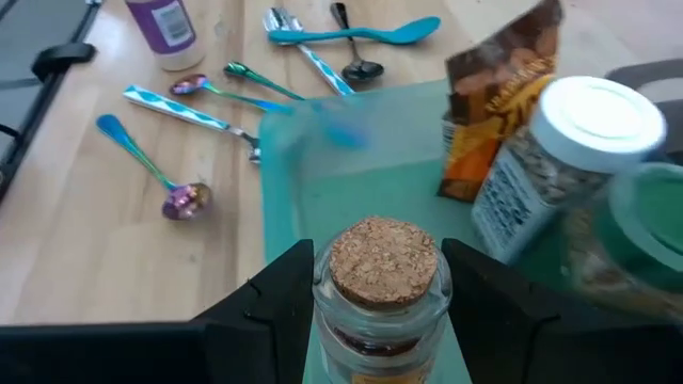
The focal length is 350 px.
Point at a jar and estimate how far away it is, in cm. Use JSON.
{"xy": [596, 128], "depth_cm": 13.3}
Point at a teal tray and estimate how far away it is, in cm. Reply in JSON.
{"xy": [333, 182], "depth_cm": 25.9}
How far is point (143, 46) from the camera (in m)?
0.379
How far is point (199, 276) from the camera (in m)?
0.224
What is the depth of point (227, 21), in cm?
39.9
